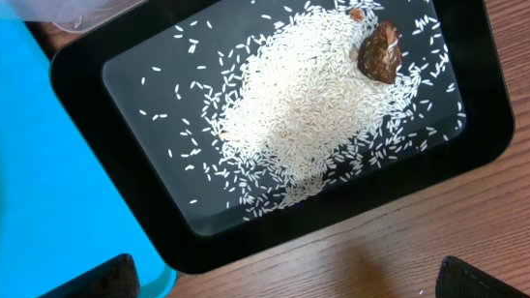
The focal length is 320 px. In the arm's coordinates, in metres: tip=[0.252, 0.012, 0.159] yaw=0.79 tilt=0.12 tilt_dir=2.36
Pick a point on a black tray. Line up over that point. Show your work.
Black tray: pixel (194, 252)
Spot straight below the gripper: (286, 140)
Error right in the picture ≈ -0.077 m
Error up in the picture ≈ -0.096 m
Picture right, in the arm's axes = (cos(yaw), sin(yaw)) = (cos(0.79), sin(0.79)) = (0.704, 0.710)
Picture up, in the arm's axes = (-sin(yaw), cos(yaw)) = (-0.710, 0.704)
Move = error right × picture right + error up × picture up = -0.077 × (0.704, 0.710) + (-0.096) × (-0.710, 0.704) = (0.014, -0.122) m
Target = tip + move = (0.252, 0.012) + (0.014, -0.122) = (0.266, -0.110) m
Length of the move = √(0.014² + (-0.122)²) = 0.123 m
Already lined up (within 0.02 m)? 0.123 ≥ 0.02, so no
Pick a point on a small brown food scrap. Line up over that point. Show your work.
Small brown food scrap: pixel (379, 60)
Spot straight below the gripper: (286, 140)
Error right in the picture ≈ 0.060 m
Error up in the picture ≈ 0.061 m
Picture right, in the arm's axes = (cos(yaw), sin(yaw)) = (cos(0.79), sin(0.79)) = (0.704, 0.710)
Picture up, in the arm's axes = (-sin(yaw), cos(yaw)) = (-0.710, 0.704)
Move = error right × picture right + error up × picture up = 0.060 × (0.704, 0.710) + 0.061 × (-0.710, 0.704) = (-0.001, 0.086) m
Target = tip + move = (0.252, 0.012) + (-0.001, 0.086) = (0.251, 0.098) m
Length of the move = √((-0.001)² + 0.086²) = 0.086 m
Already lined up (within 0.02 m)? 0.086 ≥ 0.02, so no
